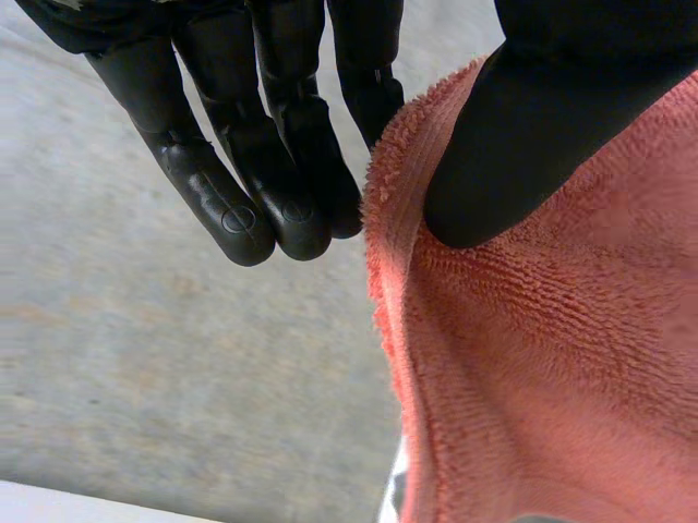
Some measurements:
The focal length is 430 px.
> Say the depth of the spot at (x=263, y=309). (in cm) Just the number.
66.3
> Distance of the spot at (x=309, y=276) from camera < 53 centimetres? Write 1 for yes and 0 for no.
0
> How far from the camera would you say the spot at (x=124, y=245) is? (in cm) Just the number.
61.1
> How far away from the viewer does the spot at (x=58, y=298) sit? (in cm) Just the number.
58.7
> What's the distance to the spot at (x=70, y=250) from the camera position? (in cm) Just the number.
59.2
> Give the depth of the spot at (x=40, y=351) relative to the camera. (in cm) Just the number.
58.1
